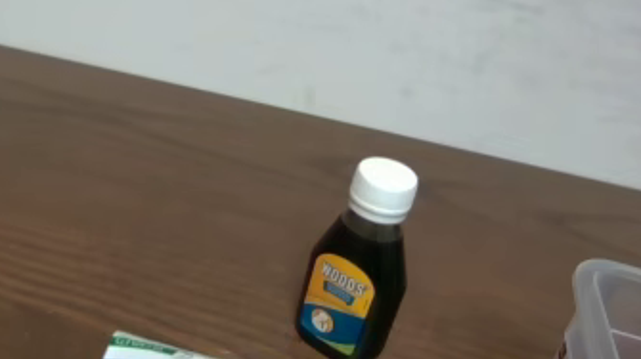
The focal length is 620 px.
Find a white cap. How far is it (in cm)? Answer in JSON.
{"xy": [379, 193], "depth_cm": 28.9}
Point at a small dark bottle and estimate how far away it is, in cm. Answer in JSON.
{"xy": [354, 289], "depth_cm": 31.5}
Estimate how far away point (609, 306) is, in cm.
28.1
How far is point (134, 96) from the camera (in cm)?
59.8
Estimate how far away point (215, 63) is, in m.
0.62
